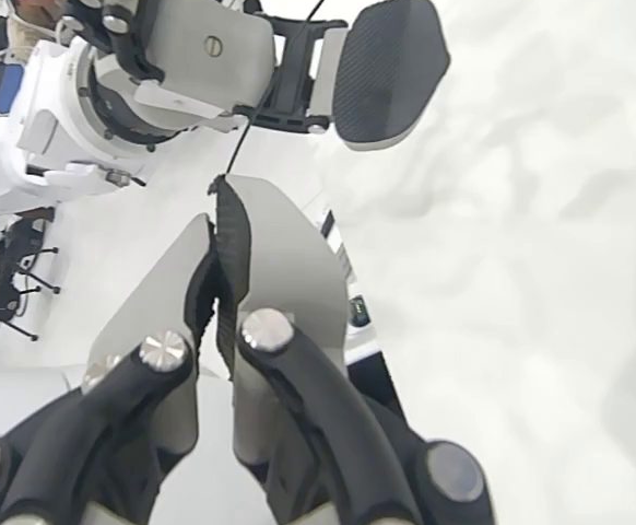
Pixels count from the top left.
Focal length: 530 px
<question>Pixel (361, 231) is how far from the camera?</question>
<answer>approx. 33.4 cm</answer>
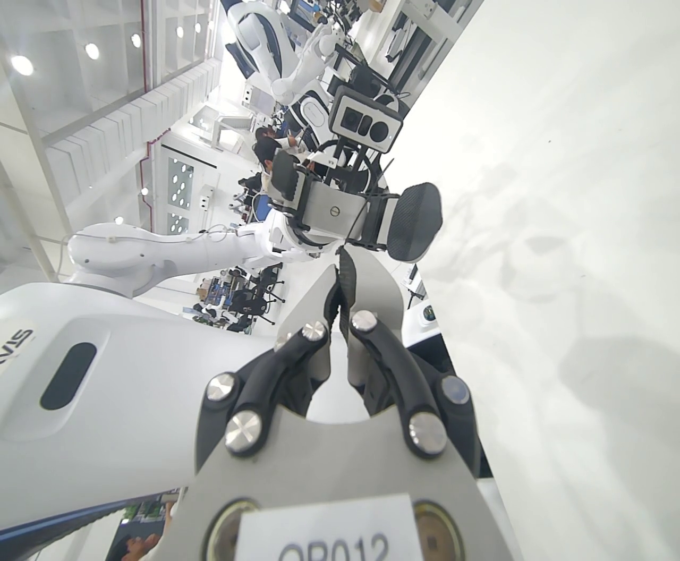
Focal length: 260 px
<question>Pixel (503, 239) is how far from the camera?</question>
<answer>approx. 24.8 cm</answer>
